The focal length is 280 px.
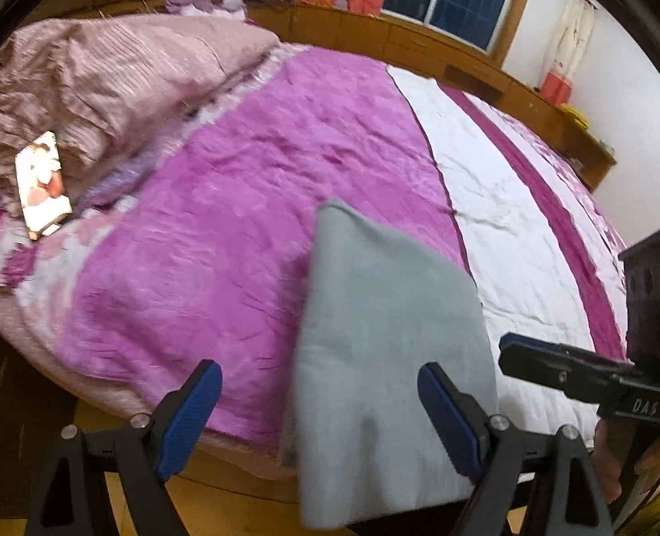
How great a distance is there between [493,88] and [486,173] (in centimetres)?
221.6

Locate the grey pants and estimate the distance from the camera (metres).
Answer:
[389,337], 0.164 metres

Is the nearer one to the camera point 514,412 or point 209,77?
point 514,412

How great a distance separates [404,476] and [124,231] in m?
0.281

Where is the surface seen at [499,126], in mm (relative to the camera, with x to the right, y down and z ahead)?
(722, -615, 906)

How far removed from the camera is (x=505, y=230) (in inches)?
15.07

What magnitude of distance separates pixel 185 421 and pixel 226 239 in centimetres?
18.9

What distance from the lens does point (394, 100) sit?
65.8 centimetres

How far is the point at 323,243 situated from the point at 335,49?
2.284 meters

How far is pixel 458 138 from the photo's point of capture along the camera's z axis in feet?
1.905

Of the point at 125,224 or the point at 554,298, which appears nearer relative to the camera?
the point at 125,224

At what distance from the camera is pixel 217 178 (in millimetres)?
288

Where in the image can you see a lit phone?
(40, 183)

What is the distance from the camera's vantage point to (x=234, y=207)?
26.7 centimetres

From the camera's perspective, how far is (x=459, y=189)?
42.5 centimetres

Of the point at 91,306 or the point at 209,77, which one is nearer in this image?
the point at 91,306

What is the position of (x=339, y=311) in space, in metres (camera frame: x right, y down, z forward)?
(0.005, 0.025, 0.157)

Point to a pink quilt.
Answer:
[103,79]

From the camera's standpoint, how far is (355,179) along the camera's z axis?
13.75 inches

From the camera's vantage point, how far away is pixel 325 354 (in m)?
0.142
